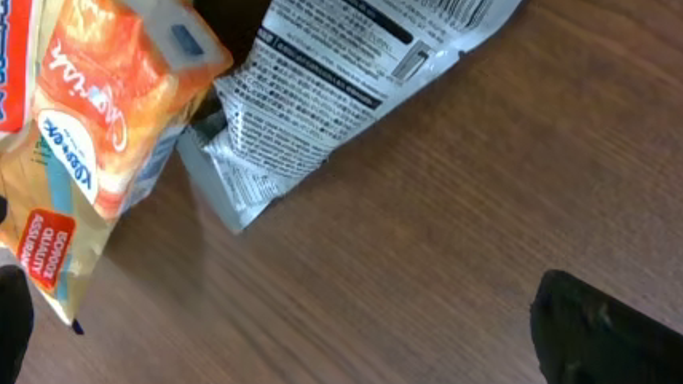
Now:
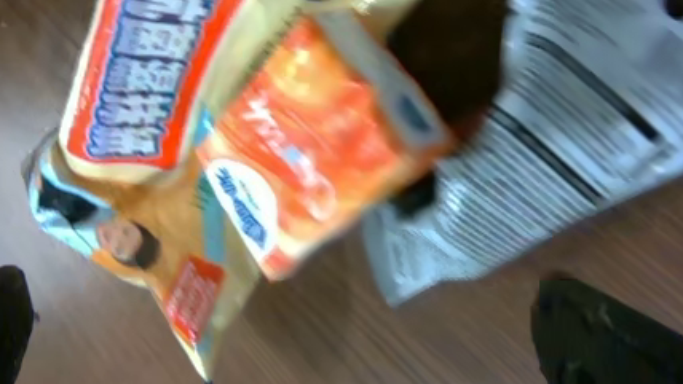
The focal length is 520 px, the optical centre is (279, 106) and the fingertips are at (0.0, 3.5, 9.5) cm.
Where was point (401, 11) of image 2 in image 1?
out of view
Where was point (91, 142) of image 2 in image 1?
out of view
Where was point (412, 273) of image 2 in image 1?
[244, 199]
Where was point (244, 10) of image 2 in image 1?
out of view
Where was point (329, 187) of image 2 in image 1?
[122, 118]
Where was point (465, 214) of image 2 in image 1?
[250, 129]
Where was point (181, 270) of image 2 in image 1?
[29, 223]
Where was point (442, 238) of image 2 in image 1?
[236, 155]
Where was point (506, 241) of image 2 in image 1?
[298, 151]
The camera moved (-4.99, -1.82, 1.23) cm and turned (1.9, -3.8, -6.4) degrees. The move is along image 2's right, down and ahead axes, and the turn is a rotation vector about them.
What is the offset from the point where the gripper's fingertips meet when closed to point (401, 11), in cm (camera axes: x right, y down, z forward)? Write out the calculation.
Same point in image 1: out of view, so can't triangulate
Depth by eye: about 15.6 cm
Right of the camera = (x - centre x) * depth / focal length = (401 - 279) * 15.6 / 520 = 3.7 cm
Down from the camera = (y - centre y) * depth / focal length = (11 - 106) * 15.6 / 520 = -2.9 cm
Offset = (right, down, depth) - fingertips = (3.7, -2.9, 15.6) - (0.0, 3.5, 9.5) = (3.7, -6.4, 6.1) cm
Between the fingers? no
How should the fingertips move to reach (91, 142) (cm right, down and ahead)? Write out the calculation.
Same point in image 1: out of view, so can't triangulate
Depth by eye: about 18.6 cm
Right of the camera = (x - centre x) * depth / focal length = (91 - 279) * 18.6 / 520 = -6.7 cm
Down from the camera = (y - centre y) * depth / focal length = (142 - 106) * 18.6 / 520 = 1.3 cm
Offset = (right, down, depth) - fingertips = (-6.7, 1.3, 18.6) - (0.0, 3.5, 9.5) = (-6.7, -2.2, 9.1) cm
Between the fingers? no
